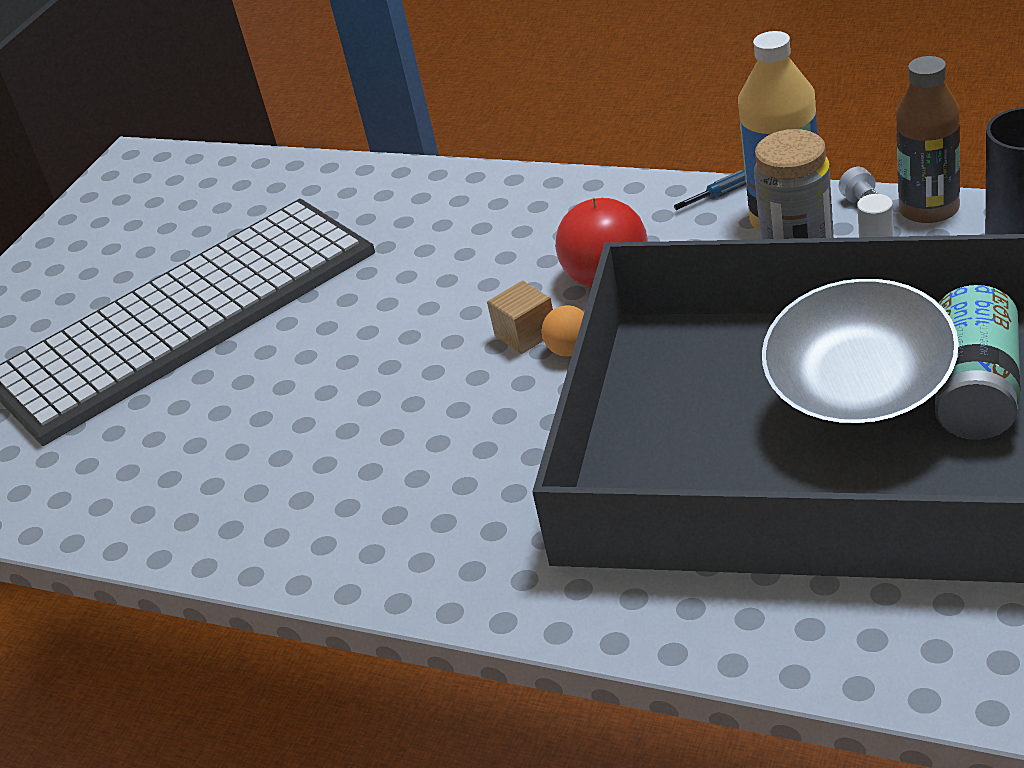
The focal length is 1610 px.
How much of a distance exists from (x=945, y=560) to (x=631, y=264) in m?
0.393

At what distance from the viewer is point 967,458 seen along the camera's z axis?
1.176 meters

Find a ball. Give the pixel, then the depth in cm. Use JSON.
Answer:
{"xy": [562, 329], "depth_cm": 132.8}

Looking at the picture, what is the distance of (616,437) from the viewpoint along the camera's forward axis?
1.262m

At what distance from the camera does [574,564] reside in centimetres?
116.4

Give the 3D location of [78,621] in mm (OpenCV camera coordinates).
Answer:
(-619, 339, 2292)

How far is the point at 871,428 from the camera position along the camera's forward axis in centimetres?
121.9

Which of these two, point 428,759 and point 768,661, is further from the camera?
point 428,759

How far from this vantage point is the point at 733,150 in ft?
9.662

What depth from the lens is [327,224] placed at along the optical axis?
155.3cm

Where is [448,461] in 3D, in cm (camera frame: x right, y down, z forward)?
(-5.1, 6.2, 128.0)

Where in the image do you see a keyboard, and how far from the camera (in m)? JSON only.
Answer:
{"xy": [175, 318], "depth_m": 1.475}

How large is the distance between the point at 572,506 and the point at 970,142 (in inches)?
76.24

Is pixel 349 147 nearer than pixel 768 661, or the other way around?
pixel 768 661

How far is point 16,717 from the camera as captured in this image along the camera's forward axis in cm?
216.9

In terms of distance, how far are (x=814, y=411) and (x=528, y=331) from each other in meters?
0.285

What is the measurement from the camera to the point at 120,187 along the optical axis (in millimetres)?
1716

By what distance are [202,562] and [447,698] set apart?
0.879 meters

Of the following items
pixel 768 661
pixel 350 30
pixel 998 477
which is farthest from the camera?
pixel 350 30
